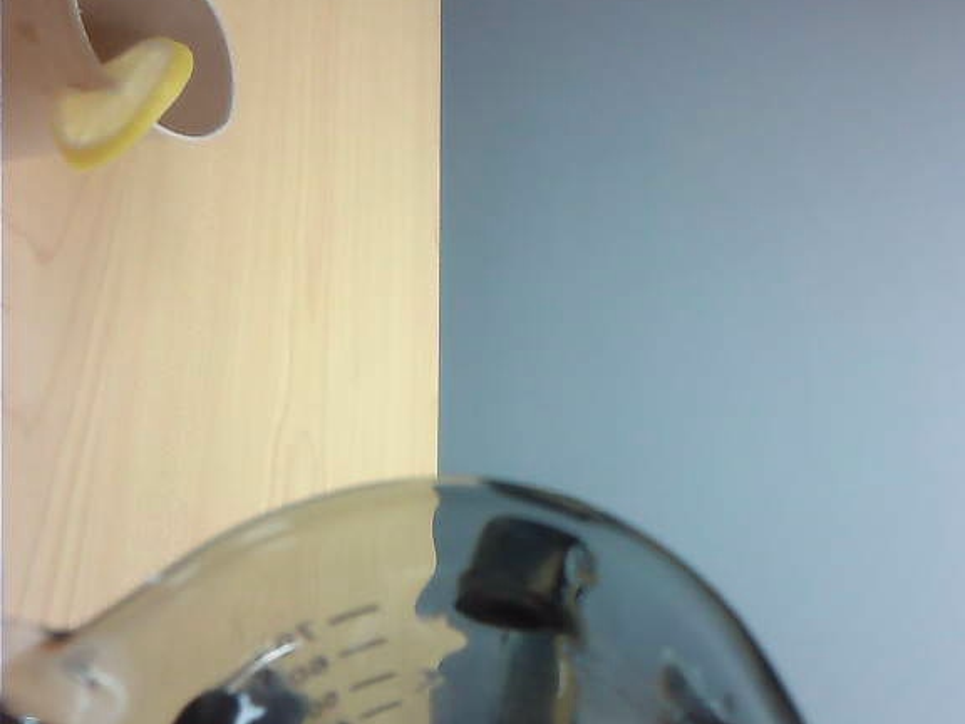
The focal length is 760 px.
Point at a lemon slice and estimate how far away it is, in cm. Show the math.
Position in the image: (123, 98)
Opposite edges: (61, 150), (188, 49)
Span in the image = √((188 - 61)² + (150 - 49)²) = 162 px
True span ≈ 5.1 cm
Depth = focal length × true span / span in the image = 760 × 5.1 / 162 = 23.9 cm
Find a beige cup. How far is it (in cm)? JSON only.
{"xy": [205, 81], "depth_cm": 30.7}
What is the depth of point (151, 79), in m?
0.241
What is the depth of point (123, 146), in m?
0.235
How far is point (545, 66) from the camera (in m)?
0.734
